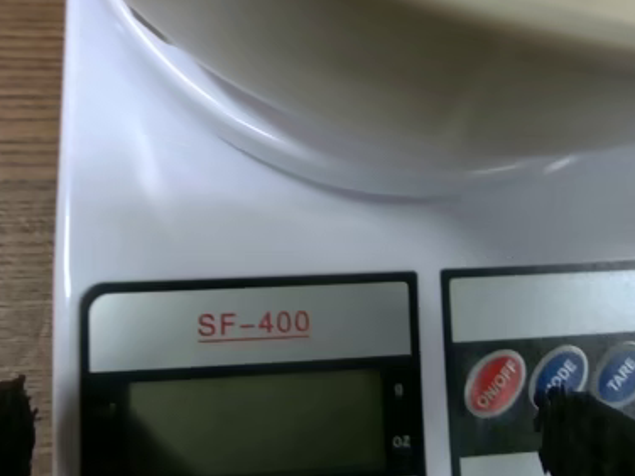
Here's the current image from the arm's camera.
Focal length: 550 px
Q1. The spot at pixel (x=22, y=119) closer than 90mm to the lens? (Y/N)
A1. N

Q2. How far into the scene is the spot at pixel (x=374, y=419), counting from the camera in mm? A rough figure will do. Number only.
A2. 112

Q3. Estimate the distance between the camera and the spot at pixel (x=14, y=83). Measure in mm. A rough figure will do. Number only.
A3. 136

Q4. Give me the depth of the spot at pixel (x=10, y=223). Measure in mm. A rough figure will do. Number only.
A4. 129

Q5. How far off is the spot at pixel (x=61, y=166) from the spot at pixel (x=277, y=167) in mm? A rough figure will do. Number only.
A5. 45

Q6. The spot at pixel (x=416, y=340) closer than 86mm to the lens? (Y/N)
A6. N

Q7. does the camera sit more than 50mm from the spot at pixel (x=61, y=166)
(Y/N)
A7. Y

Q8. The spot at pixel (x=277, y=167): less than 70mm from camera? (Y/N)
A8. N

